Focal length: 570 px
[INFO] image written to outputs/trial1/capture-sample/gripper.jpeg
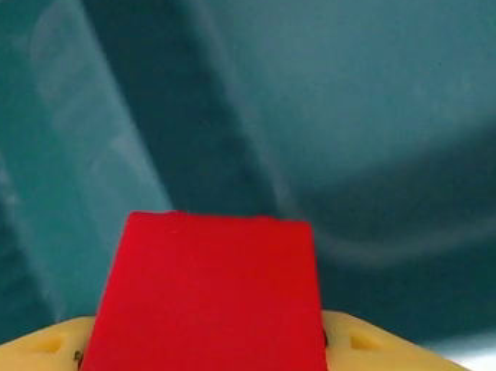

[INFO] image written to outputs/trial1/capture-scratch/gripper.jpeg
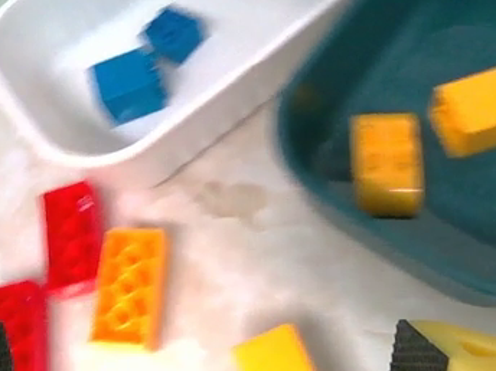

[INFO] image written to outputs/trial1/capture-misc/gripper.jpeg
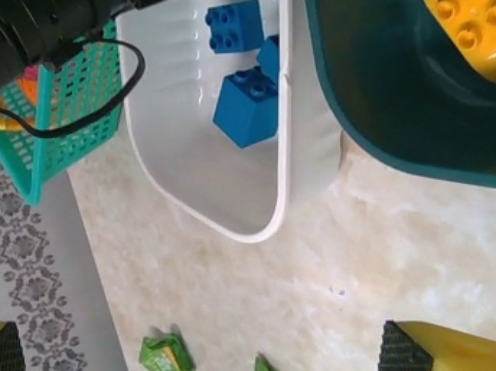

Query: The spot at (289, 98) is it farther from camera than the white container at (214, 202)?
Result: Nope.
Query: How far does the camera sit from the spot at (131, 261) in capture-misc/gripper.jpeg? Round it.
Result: The spot at (131, 261) in capture-misc/gripper.jpeg sits about 65cm away.
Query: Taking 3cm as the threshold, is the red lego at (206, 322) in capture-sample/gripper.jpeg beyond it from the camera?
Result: Yep.
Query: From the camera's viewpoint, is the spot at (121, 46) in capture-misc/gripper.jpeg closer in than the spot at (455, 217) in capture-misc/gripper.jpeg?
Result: Nope.
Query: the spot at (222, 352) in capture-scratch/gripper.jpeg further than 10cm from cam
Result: Yep.
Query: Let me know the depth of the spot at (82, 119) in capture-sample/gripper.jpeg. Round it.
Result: 29cm, roughly.
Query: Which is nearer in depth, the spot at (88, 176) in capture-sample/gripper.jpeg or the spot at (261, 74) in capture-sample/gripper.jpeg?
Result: Going with the spot at (261, 74) in capture-sample/gripper.jpeg.
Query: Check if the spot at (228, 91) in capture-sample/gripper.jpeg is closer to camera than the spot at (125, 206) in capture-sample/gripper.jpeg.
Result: Yep.
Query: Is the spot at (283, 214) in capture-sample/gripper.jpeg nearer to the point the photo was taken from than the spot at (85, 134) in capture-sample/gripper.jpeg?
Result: Yep.
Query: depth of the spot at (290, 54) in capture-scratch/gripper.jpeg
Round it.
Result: Maybe 33cm.
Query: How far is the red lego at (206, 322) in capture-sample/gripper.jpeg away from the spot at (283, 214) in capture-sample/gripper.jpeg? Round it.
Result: I'd say 17cm.
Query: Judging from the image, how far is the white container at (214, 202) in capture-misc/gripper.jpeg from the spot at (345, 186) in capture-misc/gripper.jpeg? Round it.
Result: About 9cm.
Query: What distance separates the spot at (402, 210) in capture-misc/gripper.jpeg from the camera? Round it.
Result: Around 34cm.
